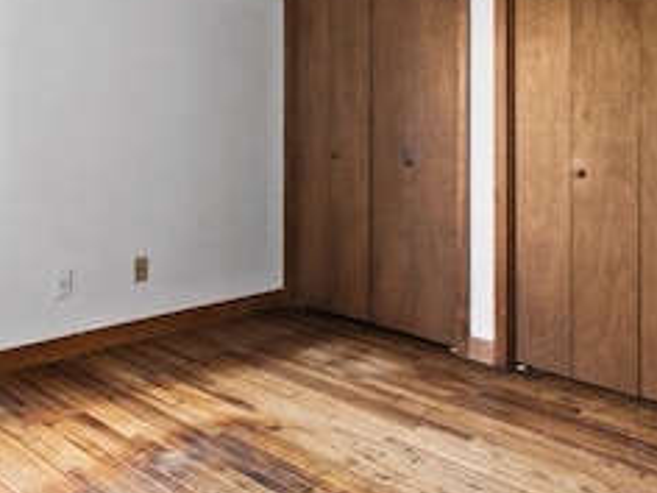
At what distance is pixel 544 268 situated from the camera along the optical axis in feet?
12.0

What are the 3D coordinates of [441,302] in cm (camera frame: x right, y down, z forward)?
(55, 25, 412)

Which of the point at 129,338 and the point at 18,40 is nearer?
the point at 18,40

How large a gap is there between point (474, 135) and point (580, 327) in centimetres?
96

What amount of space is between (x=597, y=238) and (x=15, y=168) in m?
2.55

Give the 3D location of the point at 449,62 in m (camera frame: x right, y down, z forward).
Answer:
(0.59, -0.90, 3.89)

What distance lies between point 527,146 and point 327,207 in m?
1.37

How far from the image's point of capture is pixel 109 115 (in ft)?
13.0

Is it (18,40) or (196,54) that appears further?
(196,54)

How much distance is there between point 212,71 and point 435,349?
6.10ft

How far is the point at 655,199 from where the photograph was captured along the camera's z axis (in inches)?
127

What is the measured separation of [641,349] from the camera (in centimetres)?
338

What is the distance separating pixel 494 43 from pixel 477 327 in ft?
4.34

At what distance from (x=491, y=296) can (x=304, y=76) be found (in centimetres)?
168

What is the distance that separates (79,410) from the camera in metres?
3.34

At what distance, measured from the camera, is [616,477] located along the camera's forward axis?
278 centimetres

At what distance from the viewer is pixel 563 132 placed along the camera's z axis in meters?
3.48

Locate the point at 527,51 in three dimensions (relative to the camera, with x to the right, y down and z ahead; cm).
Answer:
(89, -88, 354)

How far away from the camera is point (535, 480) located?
9.06 feet

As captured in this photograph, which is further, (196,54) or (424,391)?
(196,54)

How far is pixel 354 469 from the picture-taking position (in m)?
2.85
